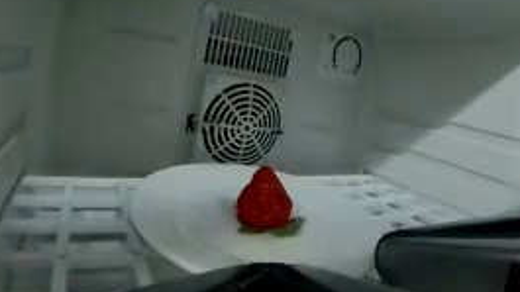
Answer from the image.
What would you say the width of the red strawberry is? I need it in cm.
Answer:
3.0
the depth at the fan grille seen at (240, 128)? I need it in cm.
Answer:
26.1
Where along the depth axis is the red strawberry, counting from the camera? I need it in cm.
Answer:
16.5
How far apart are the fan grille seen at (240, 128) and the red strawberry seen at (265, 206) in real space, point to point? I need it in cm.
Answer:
10.8
